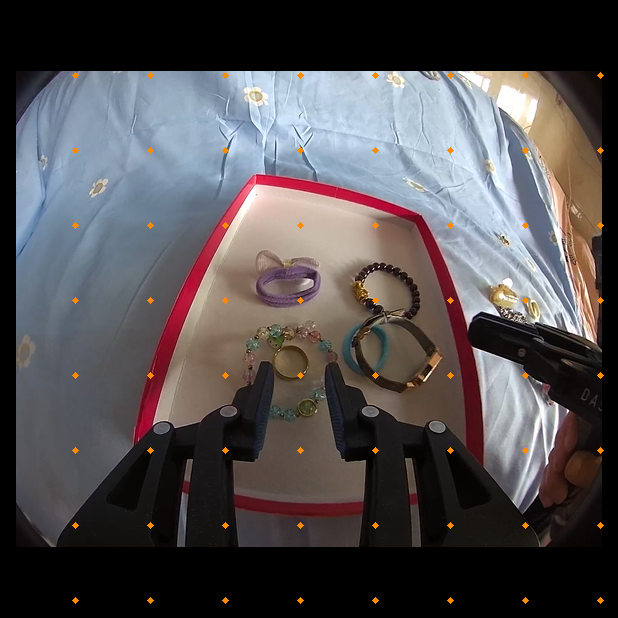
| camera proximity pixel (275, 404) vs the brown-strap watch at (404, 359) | pixel (275, 404) |
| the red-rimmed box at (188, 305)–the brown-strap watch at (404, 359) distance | 0.157 m |
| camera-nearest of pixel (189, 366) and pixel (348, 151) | pixel (189, 366) |
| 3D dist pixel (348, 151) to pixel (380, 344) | 0.358 m |
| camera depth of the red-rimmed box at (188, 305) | 0.134 m |
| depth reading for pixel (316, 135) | 0.311 m |
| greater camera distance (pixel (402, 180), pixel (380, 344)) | pixel (402, 180) |
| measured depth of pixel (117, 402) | 0.107 m |
